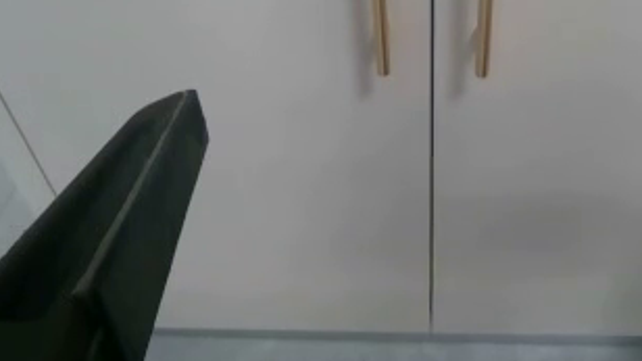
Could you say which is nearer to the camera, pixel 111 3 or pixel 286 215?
pixel 111 3

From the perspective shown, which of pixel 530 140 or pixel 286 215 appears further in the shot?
pixel 286 215

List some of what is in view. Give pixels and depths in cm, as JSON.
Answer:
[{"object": "cabinet doors", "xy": [640, 67], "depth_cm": 53.0}]

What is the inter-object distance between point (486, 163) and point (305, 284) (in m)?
0.301

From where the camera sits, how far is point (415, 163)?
2.151 feet

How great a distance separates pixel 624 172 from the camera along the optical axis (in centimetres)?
62.5

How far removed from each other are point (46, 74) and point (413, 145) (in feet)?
1.118

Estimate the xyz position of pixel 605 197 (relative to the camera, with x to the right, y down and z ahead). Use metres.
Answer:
(0.291, 0.017, 0.656)

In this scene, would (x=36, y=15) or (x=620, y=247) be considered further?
(x=620, y=247)

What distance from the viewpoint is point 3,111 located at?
0.679 meters

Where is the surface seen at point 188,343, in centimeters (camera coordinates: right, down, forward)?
(-19.1, 23.9, 103.7)

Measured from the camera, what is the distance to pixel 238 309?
35.20 inches

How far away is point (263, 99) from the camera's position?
0.616 metres

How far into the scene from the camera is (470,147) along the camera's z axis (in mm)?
626

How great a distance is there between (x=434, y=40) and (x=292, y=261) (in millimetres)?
358

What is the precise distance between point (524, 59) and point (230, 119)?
27.7 cm

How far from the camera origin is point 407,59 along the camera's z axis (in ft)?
1.837

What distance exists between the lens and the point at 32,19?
1.923 ft
